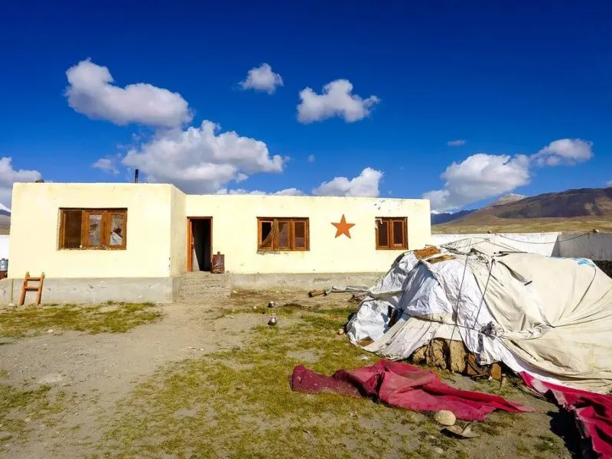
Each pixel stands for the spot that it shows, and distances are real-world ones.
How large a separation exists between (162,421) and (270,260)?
31.6 feet

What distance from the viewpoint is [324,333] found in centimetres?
811

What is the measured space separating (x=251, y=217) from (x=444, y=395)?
998 centimetres

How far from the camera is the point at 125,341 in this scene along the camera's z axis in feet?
24.0

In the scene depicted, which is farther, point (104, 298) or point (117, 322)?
point (104, 298)

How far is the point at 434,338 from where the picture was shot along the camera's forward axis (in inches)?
241

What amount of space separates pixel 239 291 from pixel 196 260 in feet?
9.91

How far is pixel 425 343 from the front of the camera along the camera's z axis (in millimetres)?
6133

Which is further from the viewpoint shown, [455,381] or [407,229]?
[407,229]

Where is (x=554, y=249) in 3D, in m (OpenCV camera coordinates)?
(15.94, 1.31, 24.28)

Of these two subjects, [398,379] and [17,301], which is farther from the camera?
[17,301]

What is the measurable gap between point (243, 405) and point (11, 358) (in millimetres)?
4512

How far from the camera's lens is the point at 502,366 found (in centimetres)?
571

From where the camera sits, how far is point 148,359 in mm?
6261

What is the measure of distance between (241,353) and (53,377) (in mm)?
2832

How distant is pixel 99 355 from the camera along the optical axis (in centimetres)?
643

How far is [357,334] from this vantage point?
7.48 m

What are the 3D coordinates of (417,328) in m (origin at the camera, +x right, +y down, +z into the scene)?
(1.91, 1.71, 6.44)

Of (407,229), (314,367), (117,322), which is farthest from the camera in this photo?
(407,229)

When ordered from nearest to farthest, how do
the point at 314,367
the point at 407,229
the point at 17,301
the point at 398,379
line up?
the point at 398,379
the point at 314,367
the point at 17,301
the point at 407,229

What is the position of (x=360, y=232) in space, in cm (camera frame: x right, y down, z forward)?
(209, 14, 1428)

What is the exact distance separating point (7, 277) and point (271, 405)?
36.1 ft

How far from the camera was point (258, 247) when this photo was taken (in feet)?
44.6
